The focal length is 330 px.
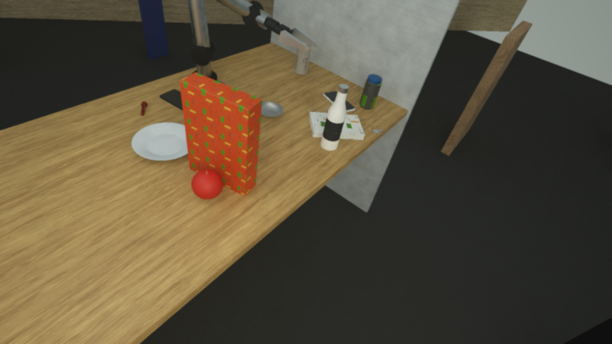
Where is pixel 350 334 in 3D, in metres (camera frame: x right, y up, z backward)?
(0.186, -0.674, -1.382)

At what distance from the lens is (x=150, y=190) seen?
90.2 centimetres

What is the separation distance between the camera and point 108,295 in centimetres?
68.6

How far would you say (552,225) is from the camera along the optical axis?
2050 mm

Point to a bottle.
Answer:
(335, 120)

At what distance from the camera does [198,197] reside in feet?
2.980

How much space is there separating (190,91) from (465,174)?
6.698 feet

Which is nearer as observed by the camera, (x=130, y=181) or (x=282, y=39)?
(x=130, y=181)

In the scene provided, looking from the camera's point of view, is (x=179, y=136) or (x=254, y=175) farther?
(x=179, y=136)

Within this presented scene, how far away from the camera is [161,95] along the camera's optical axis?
1.216 m

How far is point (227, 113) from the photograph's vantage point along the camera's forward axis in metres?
0.777

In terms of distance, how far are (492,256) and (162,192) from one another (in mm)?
1708

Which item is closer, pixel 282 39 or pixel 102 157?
pixel 102 157

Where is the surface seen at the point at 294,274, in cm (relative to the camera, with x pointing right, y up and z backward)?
(-5.2, -47.6, -153.9)

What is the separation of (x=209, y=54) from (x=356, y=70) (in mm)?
645

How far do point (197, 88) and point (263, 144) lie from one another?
0.373 metres

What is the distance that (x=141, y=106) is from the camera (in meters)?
1.153

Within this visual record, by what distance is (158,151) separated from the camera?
1.009 m

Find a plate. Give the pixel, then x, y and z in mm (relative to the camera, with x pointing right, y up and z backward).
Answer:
[160,141], at (-454, 95, -1041)

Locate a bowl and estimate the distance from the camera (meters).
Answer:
[271, 110], 1.263 meters

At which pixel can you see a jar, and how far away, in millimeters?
(370, 91), 1320 millimeters
